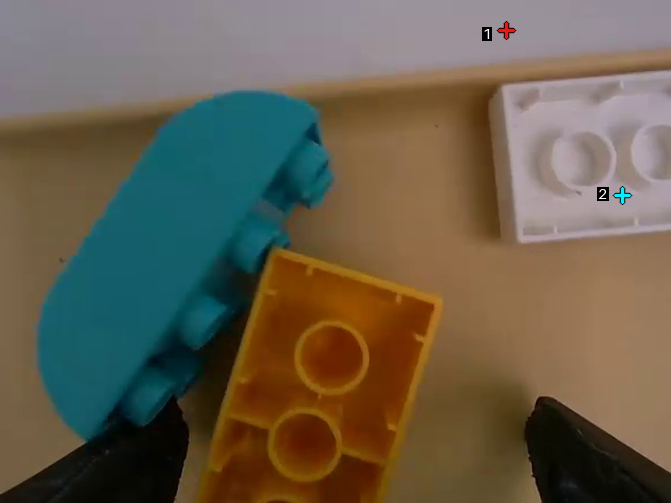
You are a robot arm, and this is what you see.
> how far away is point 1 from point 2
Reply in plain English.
The segment joining point 2 and point 1 has a length of 1.8 in.
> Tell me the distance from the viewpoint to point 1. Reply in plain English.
The estimated depth of point 1 from the camera is 4.0 in.
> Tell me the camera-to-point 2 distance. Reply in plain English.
Point 2 lies at roughly 3.6 in from the camera.
